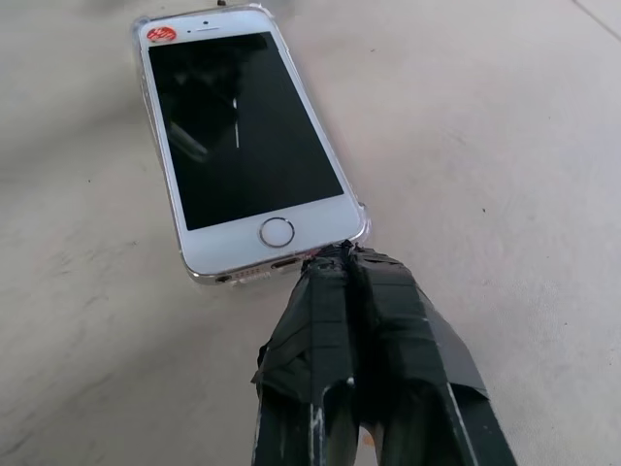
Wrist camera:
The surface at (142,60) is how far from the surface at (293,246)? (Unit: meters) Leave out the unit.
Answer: 0.101
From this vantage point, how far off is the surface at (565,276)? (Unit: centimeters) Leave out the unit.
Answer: 13.7
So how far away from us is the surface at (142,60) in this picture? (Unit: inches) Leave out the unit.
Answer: 6.0
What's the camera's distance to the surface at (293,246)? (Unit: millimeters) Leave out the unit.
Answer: 123
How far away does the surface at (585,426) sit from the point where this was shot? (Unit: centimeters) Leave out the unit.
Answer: 11.5
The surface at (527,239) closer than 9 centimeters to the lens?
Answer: No.
